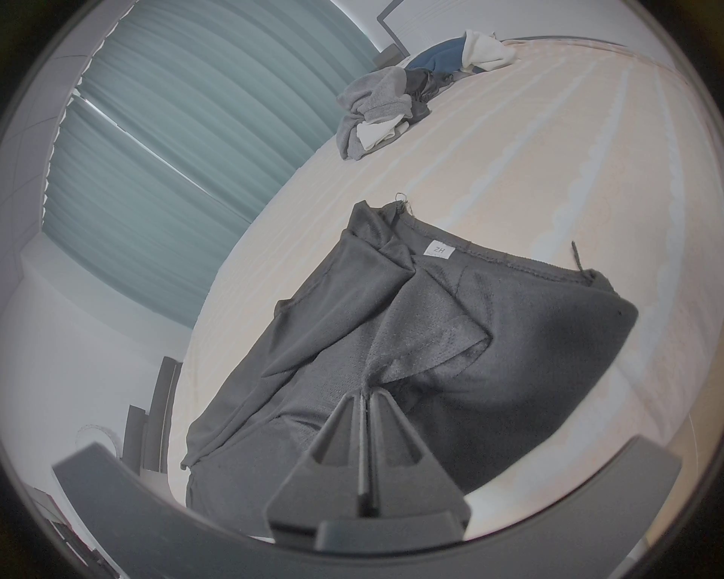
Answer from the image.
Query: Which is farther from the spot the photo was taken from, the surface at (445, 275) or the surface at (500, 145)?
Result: the surface at (500, 145)
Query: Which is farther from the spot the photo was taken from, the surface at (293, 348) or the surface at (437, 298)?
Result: the surface at (293, 348)
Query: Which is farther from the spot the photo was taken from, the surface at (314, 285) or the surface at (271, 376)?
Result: the surface at (314, 285)
